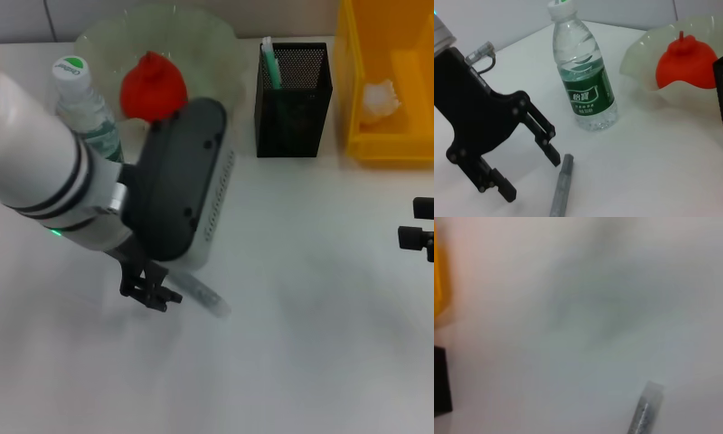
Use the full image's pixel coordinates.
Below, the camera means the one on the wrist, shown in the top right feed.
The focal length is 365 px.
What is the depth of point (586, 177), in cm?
41.7
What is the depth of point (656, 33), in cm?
57.4
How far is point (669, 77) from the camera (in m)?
0.48
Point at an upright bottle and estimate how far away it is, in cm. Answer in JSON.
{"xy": [581, 75], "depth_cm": 45.2}
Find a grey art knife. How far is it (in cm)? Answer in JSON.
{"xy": [561, 187], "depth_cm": 40.3}
